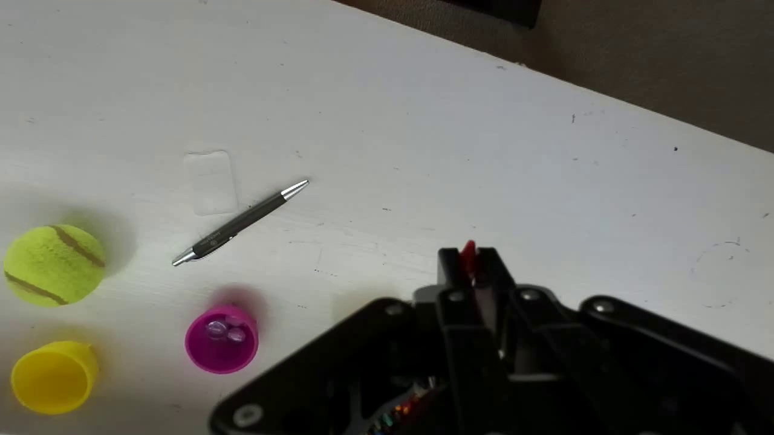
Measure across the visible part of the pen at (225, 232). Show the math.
Real span ≈ 13.7 cm
Edges: (176, 266), (307, 178)
Span in pixels = √((307 − 176)² + (266 − 178)²) = 158 px
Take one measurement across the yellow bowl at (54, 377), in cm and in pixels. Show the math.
Real span ≈ 6.2 cm
Edges: (46, 344), (65, 412)
Span in pixels = √((65 − 46)² + (412 − 344)²) = 71 px
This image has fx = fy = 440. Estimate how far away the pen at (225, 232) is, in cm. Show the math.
Depth = focal length × real span ÷ span in pixels = 440 × 13.7 ÷ 158 = 38.2 cm
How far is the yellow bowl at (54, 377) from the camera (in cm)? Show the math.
Depth = focal length × real span ÷ span in pixels = 440 × 6.2 ÷ 71 = 38.4 cm
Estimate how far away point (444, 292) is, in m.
0.131
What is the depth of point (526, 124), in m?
0.404
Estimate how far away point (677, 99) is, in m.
1.316
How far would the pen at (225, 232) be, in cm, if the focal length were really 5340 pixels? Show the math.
Depth = focal length × real span ÷ span in pixels = 5340 × 13.7 ÷ 158 = 463.0 cm
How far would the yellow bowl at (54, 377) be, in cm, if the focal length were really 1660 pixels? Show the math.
Depth = focal length × real span ÷ span in pixels = 1660 × 6.2 ÷ 71 = 145.0 cm
